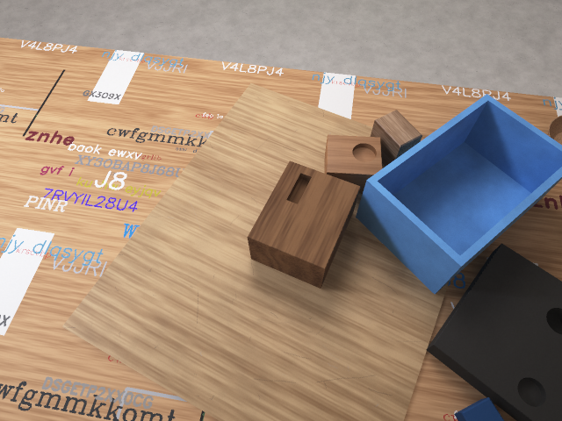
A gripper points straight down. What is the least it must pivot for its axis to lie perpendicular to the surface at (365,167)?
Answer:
0°
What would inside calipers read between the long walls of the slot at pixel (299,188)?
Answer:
1.3 centimetres
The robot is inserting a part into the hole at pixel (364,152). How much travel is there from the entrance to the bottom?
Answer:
0.8 centimetres
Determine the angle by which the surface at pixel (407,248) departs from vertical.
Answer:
0°
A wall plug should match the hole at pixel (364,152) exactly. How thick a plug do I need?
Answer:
2.8 centimetres
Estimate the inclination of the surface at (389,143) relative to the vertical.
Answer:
1°
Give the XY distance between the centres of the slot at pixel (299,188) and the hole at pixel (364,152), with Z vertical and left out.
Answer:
9.8 centimetres
